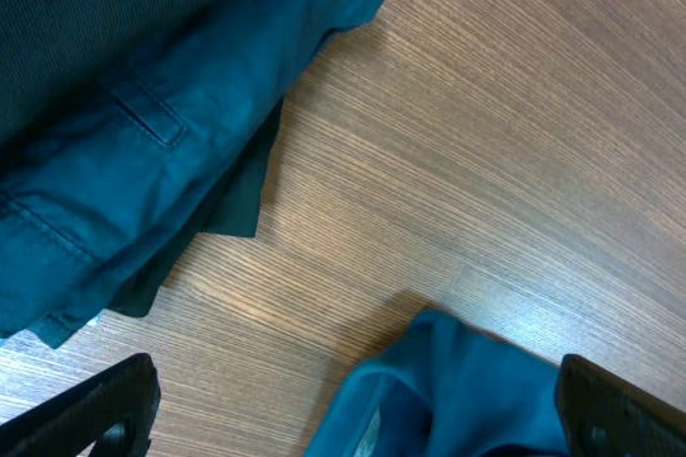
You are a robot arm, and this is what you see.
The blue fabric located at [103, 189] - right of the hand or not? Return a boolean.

false

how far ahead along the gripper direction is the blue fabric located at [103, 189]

8.3 centimetres

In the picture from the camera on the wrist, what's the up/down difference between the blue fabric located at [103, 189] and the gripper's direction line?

1.4 centimetres up

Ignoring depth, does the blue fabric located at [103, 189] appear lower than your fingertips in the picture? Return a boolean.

false

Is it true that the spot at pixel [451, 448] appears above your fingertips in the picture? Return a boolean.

false

